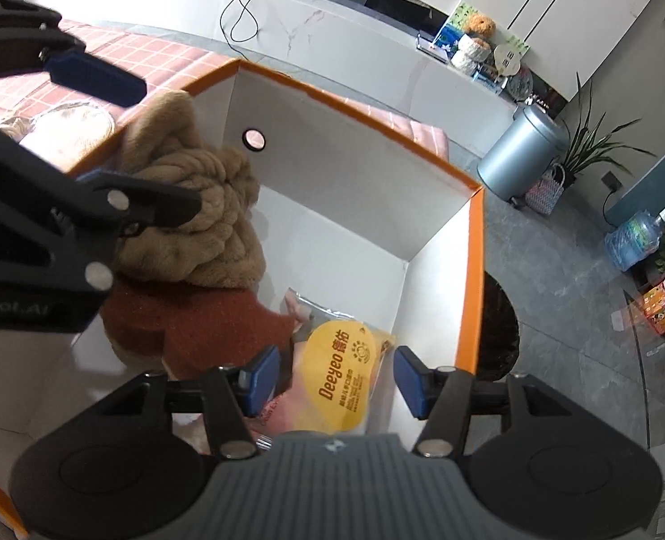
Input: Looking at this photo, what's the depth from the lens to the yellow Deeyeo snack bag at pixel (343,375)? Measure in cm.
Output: 18.4cm
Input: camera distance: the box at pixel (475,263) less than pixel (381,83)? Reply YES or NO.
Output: YES
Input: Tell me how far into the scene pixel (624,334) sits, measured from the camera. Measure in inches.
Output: 49.1in
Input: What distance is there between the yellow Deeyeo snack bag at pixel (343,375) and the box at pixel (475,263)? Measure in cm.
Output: 10.1cm
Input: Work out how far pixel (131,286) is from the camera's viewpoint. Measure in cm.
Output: 16.8cm
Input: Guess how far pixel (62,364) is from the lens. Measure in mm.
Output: 167mm
